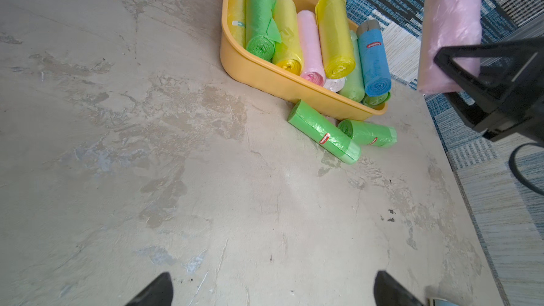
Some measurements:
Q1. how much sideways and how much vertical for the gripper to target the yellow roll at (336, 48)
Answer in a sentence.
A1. Aiming the tool tip at the yellow roll at (336, 48) without moving forward requires 9.6 centimetres right and 9.2 centimetres up.

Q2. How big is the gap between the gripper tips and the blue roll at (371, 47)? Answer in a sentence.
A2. The Euclidean distance from the gripper fingertips to the blue roll at (371, 47) is 41.6 centimetres.

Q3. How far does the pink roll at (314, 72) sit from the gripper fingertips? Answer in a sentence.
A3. The gap from the gripper tips to the pink roll at (314, 72) is around 28.7 centimetres.

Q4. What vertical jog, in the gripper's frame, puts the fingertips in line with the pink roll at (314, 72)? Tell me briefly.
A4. You'd move 6.1 centimetres up.

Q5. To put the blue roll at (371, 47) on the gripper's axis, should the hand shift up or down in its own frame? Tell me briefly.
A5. You'd move up.

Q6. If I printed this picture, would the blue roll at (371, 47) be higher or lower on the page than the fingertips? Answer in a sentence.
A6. In the picture, the blue roll at (371, 47) appears higher than the fingertips.

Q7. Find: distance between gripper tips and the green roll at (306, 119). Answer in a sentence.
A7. Distance from the claw tips to the green roll at (306, 119) is estimated at 28.1 centimetres.

